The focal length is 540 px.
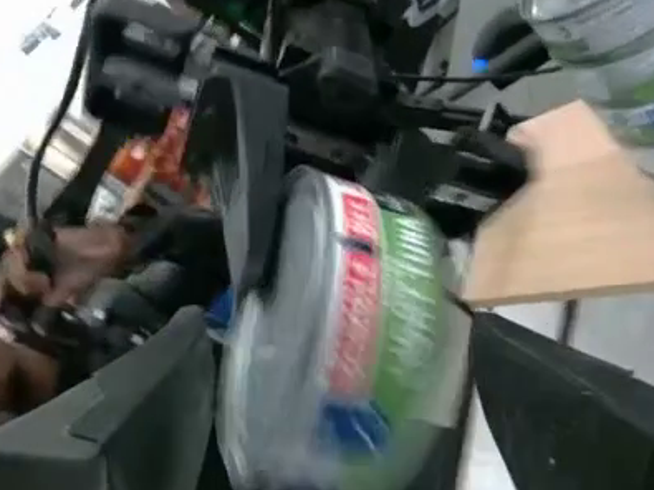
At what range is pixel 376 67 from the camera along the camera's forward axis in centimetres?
22.1

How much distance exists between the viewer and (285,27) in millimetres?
223

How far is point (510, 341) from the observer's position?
91 millimetres

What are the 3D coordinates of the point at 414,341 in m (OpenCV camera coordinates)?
(0.022, 0.025, 0.139)

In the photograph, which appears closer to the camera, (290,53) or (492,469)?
(290,53)

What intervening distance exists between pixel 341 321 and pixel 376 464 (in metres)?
0.04

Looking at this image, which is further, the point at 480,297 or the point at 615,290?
the point at 480,297

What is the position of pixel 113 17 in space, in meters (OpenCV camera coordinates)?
(-0.079, -0.084, 0.193)

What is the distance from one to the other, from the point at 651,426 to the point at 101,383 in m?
0.07

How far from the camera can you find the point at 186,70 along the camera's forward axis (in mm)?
207

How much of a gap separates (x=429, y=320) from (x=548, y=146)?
0.40m

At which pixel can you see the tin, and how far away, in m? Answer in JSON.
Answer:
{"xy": [338, 330], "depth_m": 0.136}

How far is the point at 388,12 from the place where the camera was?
0.25 m

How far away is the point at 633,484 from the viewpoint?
65mm

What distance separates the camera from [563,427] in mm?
78

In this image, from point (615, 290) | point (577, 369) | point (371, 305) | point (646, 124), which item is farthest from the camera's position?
point (615, 290)

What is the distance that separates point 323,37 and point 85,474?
0.649 ft

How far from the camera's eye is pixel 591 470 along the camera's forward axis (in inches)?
2.84
